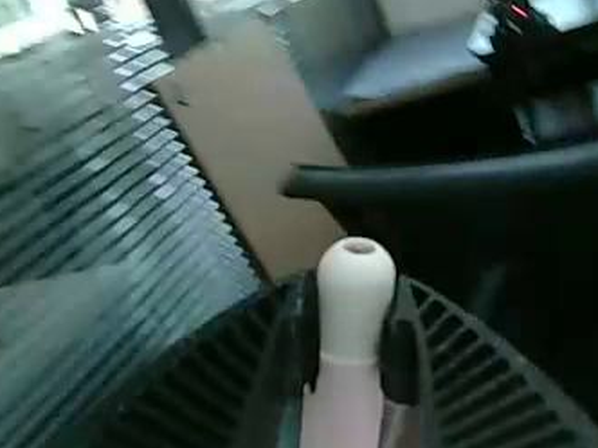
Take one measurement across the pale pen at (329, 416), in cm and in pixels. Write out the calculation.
Physical span ≈ 1.3 cm
Edges: (301, 414), (380, 421)
Apparent span = √((380 - 301)² + (421 - 414)²) = 79 px
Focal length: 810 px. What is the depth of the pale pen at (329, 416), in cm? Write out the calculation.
Distance from the camera = focal length · physical span / apparent span = 810 · 1.3 / 79 = 13.3 cm
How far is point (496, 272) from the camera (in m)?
0.698
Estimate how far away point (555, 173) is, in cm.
55.8
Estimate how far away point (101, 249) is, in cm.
114.6
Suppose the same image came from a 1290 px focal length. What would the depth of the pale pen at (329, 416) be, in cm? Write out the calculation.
Distance from the camera = focal length · physical span / apparent span = 1290 · 1.3 / 79 = 21.2 cm
